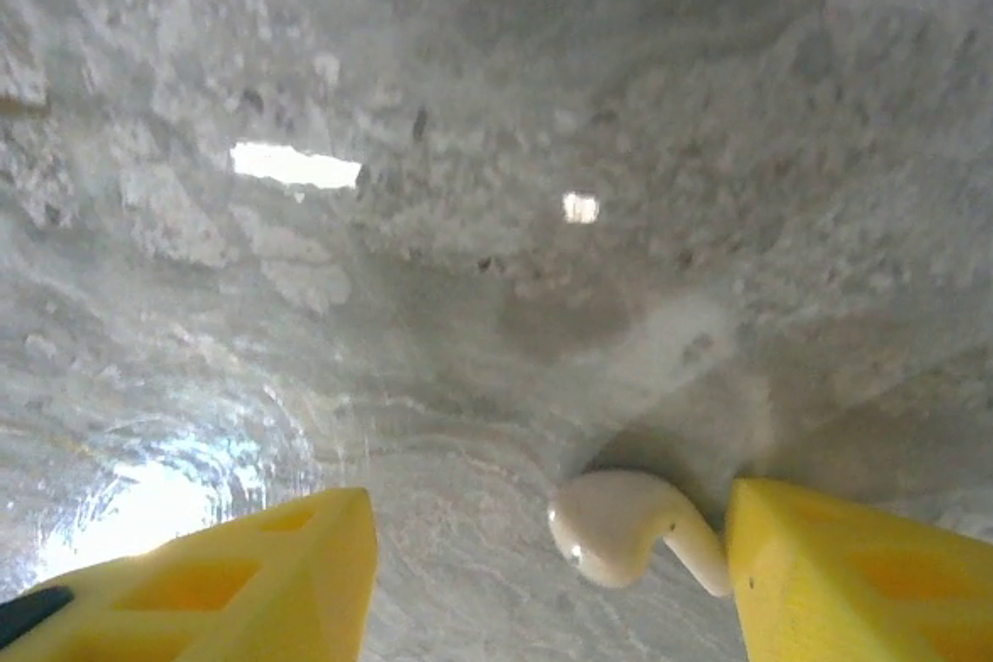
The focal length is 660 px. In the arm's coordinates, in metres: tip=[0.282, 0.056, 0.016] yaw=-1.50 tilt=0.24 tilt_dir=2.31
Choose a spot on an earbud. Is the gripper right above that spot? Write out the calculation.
Earbud: at (611, 513)
Where the gripper would land: (551, 514)
Gap right in the picture ≈ 0.008 m
Gap up in the picture ≈ 0.003 m
Picture right, in the arm's axes = (cos(yaw), sin(yaw)) = (cos(-1.50), sin(-1.50)) = (0.071, -0.997)
Picture up, in the arm's axes = (-sin(yaw), cos(yaw)) = (0.997, 0.071)
Move = gap right * picture right + gap up * picture up = 0.008 * (0.071, -0.997) + 0.003 * (0.997, 0.071) = (0.004, -0.008) m
Goal = tip + move = (0.282, 0.056) + (0.004, -0.008) = (0.286, 0.048) m
Length of the move = sqrt(0.004^2 + (-0.008)^2) = 0.009 m
Lined up (within 0.02 m)? 0.009 < 0.02, so yes
